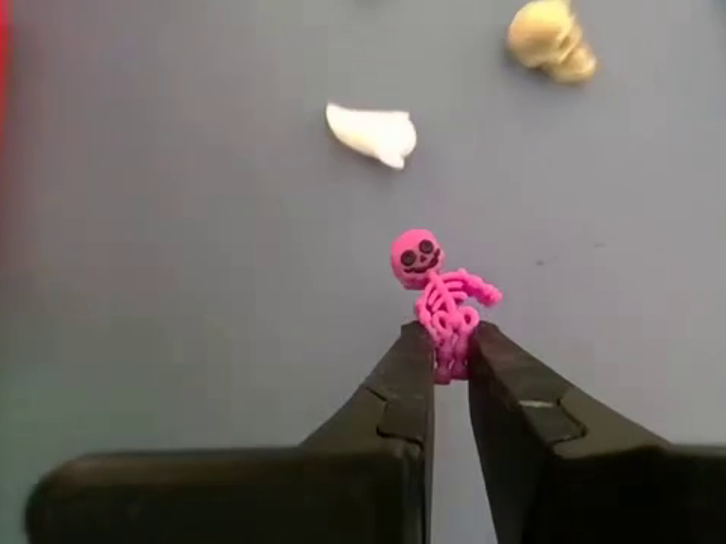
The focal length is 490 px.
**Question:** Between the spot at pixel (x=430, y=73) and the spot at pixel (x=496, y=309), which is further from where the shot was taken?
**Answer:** the spot at pixel (x=430, y=73)

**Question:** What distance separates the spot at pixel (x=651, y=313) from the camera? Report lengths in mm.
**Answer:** 156 mm

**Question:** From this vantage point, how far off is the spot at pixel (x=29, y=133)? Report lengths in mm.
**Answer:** 154 mm

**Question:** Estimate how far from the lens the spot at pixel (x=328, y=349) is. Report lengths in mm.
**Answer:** 143 mm

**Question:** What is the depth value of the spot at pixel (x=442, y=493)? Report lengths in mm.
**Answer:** 134 mm

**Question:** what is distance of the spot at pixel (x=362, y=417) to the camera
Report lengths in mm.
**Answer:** 65 mm

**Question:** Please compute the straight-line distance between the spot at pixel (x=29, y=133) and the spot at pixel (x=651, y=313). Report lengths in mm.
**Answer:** 204 mm

